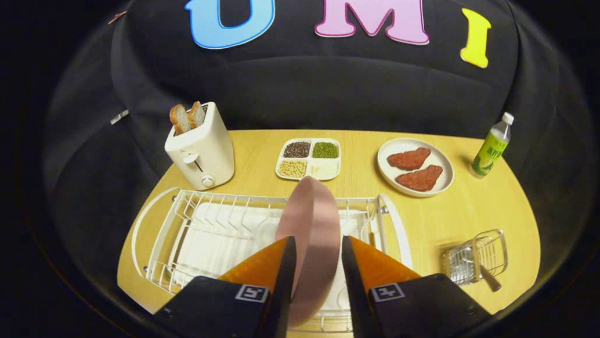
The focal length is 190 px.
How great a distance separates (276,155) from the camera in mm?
511

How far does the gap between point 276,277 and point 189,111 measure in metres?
0.520

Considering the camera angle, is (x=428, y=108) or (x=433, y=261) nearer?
(x=433, y=261)

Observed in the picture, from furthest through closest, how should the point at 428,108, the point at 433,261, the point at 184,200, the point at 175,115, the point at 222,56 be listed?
1. the point at 428,108
2. the point at 222,56
3. the point at 184,200
4. the point at 175,115
5. the point at 433,261

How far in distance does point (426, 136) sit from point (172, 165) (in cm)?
86.8

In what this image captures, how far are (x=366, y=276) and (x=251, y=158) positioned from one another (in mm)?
475

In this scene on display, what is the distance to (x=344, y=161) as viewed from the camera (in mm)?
472

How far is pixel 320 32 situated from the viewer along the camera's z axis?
0.381m

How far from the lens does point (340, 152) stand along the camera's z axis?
1.529 feet

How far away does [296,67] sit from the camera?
1.557 ft

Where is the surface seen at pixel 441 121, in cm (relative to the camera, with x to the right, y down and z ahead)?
(53.5, -20.8, 55.5)

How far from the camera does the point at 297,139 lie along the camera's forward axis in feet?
1.732

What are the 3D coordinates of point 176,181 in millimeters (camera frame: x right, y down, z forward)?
(-381, 47, 492)

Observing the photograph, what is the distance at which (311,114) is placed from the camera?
597mm

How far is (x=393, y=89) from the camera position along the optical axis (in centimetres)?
49.3

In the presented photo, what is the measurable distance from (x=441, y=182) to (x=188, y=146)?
1.868 ft

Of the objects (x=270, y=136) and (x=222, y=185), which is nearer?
(x=222, y=185)

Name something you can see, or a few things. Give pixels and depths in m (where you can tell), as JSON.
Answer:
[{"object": "little wire basket", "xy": [476, 255]}, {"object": "slim green-labelled bottle", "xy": [491, 149]}, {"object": "plate", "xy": [312, 236]}, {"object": "white dish", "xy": [415, 166], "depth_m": 0.400}, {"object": "table", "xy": [456, 219], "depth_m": 0.293}, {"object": "glossy cream toaster", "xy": [201, 152], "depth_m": 0.361}]
